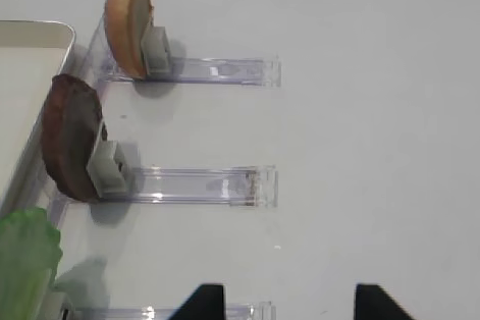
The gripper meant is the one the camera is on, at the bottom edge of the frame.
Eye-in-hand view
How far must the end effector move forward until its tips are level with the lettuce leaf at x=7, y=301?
I'd say 126 mm.
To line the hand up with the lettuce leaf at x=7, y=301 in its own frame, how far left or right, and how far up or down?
The alignment correction needed for the lettuce leaf at x=7, y=301 in the gripper's own frame is 148 mm left and 72 mm down.
